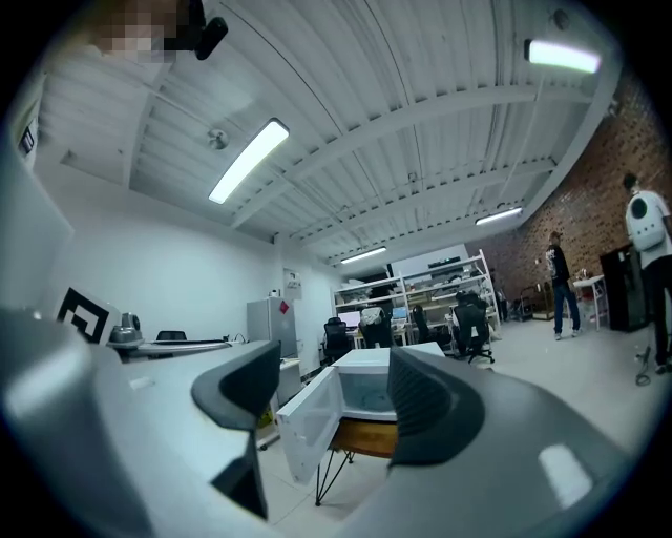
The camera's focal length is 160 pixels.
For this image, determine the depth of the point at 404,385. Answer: From the lens, the point at 404,385 is about 7.5cm away.
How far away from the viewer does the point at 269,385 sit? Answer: The photo places the point at 269,385 at a depth of 8.1cm.
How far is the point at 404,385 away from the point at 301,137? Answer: The direct distance between the point at 404,385 and the point at 301,137 works out to 241.9cm.
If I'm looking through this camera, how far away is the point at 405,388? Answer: The camera is separated from the point at 405,388 by 7.3cm.
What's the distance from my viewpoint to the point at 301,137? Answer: Looking through the camera, the point at 301,137 is about 170.9cm away.
